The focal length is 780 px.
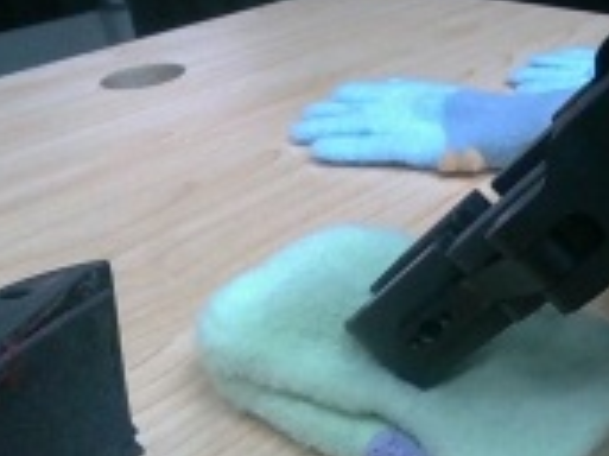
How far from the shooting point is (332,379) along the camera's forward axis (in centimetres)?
17.9

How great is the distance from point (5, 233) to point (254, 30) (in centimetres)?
29.1

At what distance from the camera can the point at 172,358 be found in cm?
22.8

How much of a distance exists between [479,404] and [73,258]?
0.177 metres

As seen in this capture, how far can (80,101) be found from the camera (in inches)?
18.13

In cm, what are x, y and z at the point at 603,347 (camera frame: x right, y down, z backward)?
(7.1, 2.8, -17.4)

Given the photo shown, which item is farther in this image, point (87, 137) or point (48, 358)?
point (87, 137)

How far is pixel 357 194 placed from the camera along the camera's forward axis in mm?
307

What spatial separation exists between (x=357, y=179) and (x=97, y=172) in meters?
0.121

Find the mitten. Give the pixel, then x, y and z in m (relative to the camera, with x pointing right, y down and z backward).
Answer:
(468, 382), at (0.037, 0.035, -0.171)

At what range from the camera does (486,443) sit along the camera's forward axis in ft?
0.512

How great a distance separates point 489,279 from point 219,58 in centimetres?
39.2

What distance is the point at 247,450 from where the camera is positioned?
0.189 metres

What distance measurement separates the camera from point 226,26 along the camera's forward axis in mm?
584

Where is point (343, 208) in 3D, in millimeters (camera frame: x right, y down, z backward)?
(16, -7, -296)

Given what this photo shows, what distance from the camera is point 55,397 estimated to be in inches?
3.32

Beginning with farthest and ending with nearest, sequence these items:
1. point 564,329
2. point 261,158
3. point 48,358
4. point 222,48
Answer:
1. point 222,48
2. point 261,158
3. point 564,329
4. point 48,358

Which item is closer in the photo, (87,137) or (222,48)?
(87,137)
